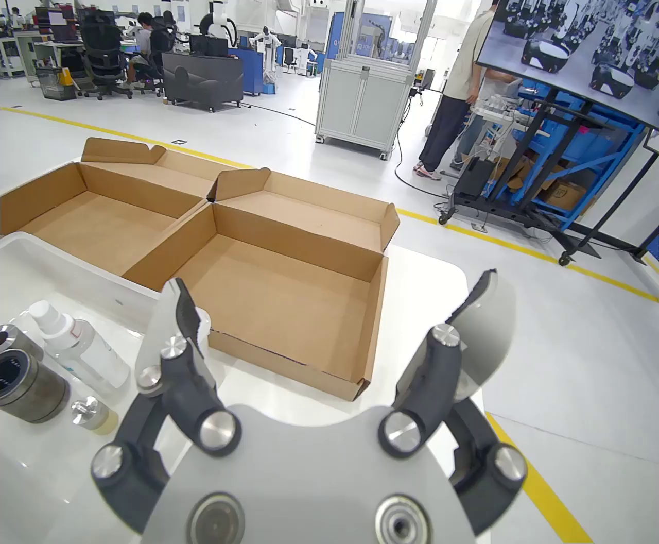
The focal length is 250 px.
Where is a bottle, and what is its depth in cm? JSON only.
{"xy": [74, 344], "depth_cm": 20.1}
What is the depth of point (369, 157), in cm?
264.9
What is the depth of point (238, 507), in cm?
4.5
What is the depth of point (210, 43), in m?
2.770
